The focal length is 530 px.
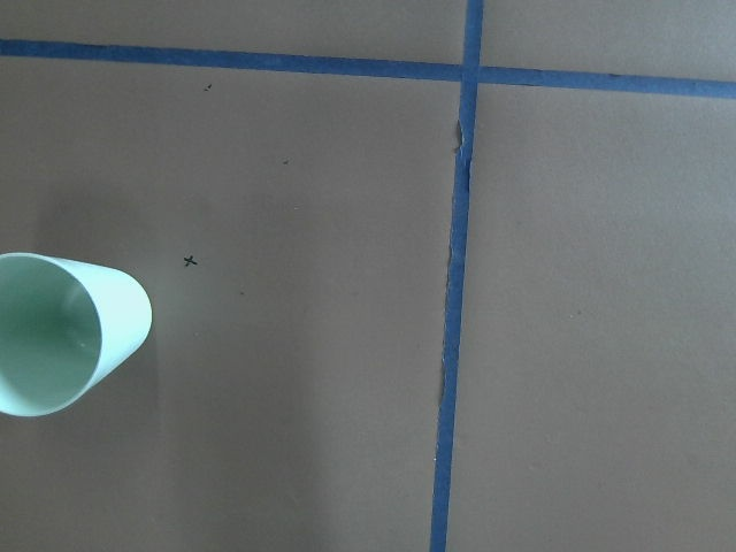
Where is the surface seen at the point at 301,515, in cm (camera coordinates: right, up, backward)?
(-4.3, -15.4, -33.8)

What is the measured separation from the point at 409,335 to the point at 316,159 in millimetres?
123

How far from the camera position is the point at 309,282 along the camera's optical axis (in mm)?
330

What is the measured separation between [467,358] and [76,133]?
0.909 ft

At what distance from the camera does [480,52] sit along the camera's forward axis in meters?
0.323

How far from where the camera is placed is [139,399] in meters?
0.333

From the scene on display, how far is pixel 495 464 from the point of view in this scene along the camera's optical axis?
338 millimetres

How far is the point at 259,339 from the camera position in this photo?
1.088 feet

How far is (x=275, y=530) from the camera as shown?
338 millimetres

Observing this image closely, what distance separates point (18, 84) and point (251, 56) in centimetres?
14.2

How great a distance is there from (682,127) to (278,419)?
12.17 inches

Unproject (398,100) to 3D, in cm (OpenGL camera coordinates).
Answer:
(1.8, 10.6, -32.4)

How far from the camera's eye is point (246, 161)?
1.067ft

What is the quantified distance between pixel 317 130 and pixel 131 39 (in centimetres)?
12.5

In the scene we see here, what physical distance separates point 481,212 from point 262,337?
0.156m

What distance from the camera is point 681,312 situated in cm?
33.3

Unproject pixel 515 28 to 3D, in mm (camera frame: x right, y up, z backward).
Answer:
(89, 149, -322)

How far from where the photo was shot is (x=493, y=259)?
330 millimetres
